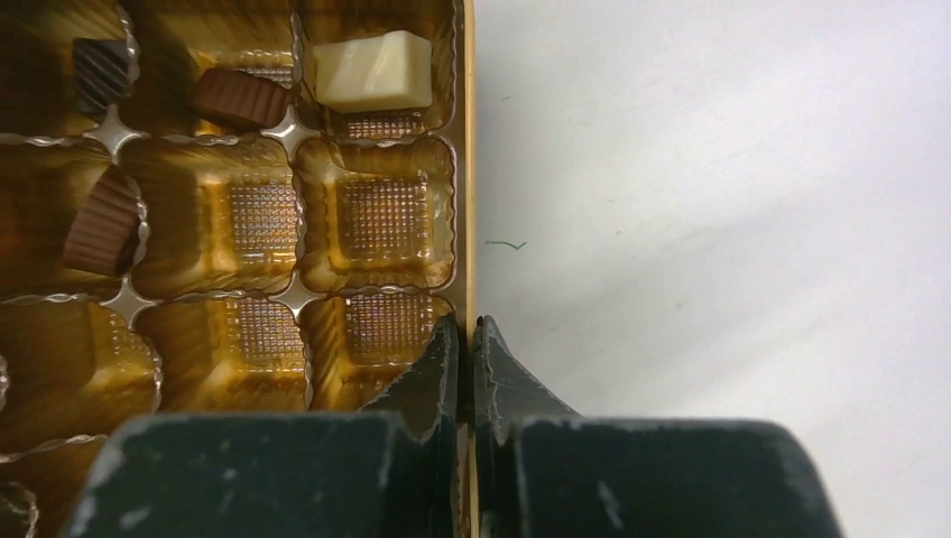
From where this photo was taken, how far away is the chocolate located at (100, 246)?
around 0.151 m
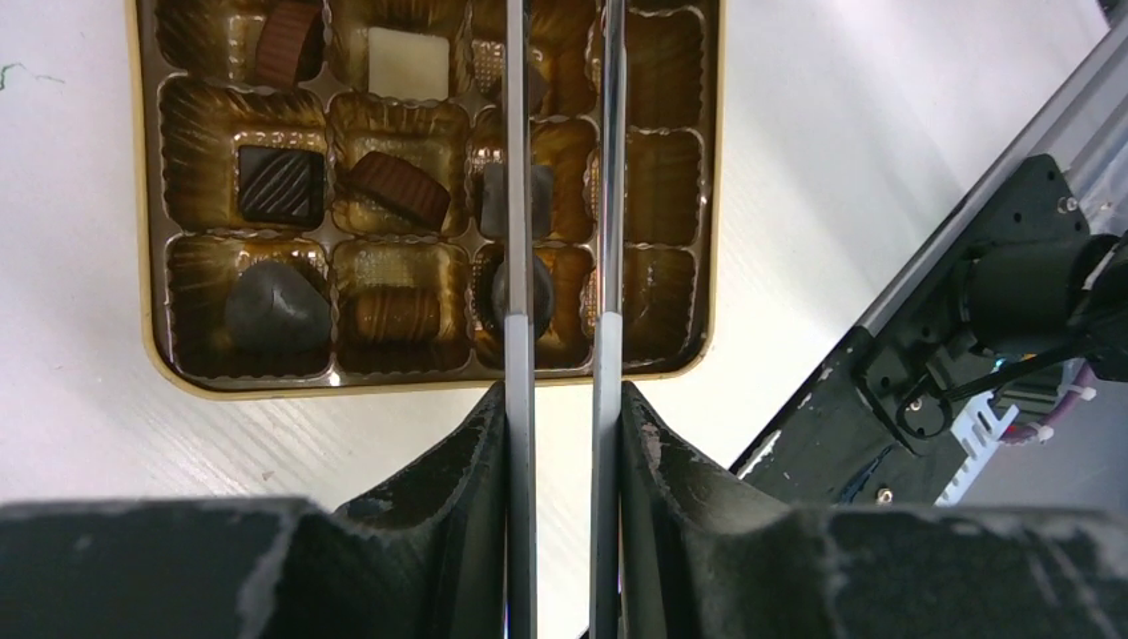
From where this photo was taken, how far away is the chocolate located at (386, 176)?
around 0.201 m
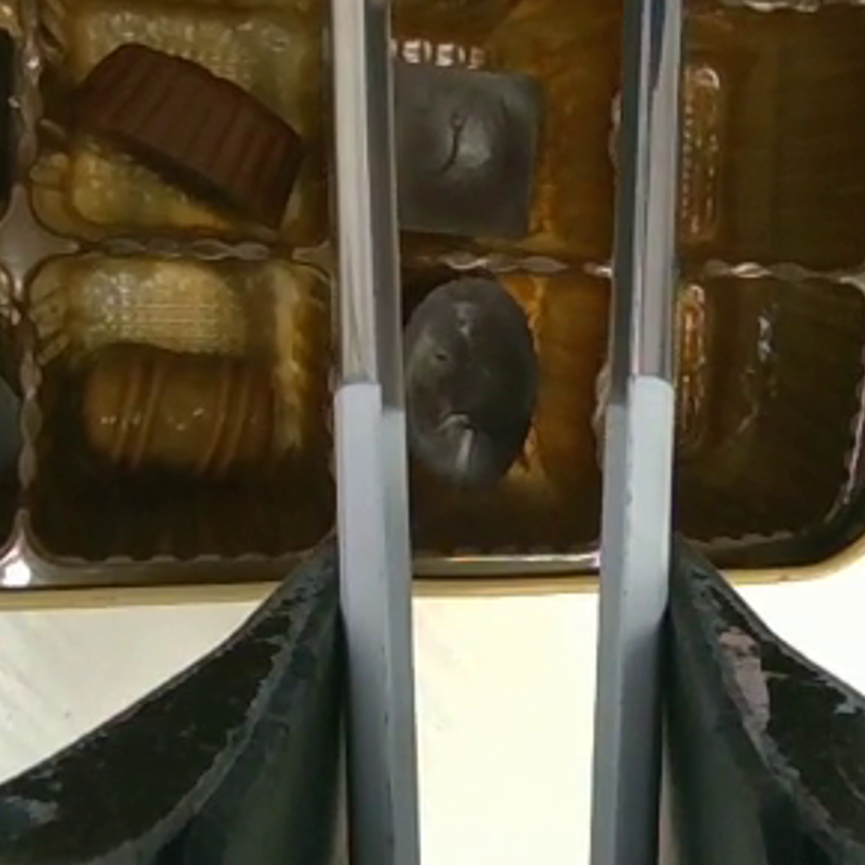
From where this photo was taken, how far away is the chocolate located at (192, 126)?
around 0.193 m
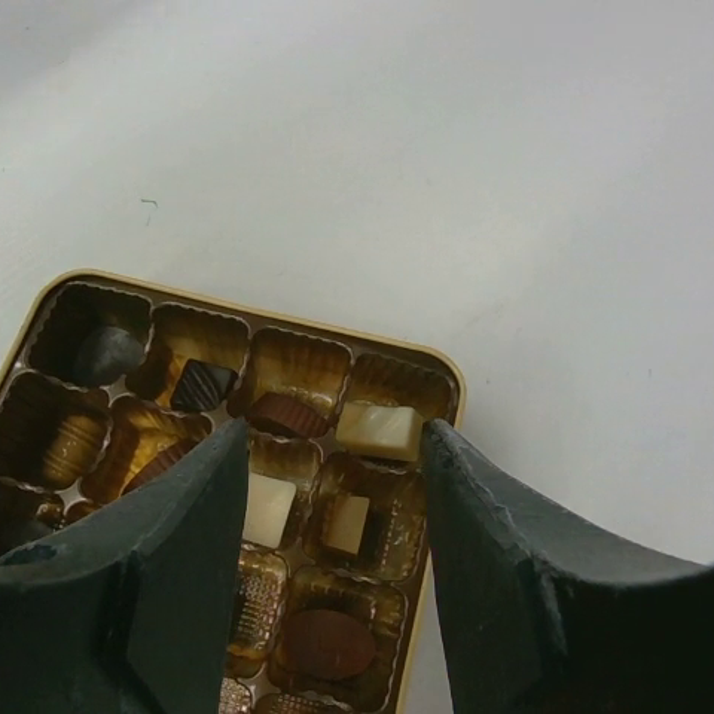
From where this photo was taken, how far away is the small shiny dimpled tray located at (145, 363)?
around 0.266 m
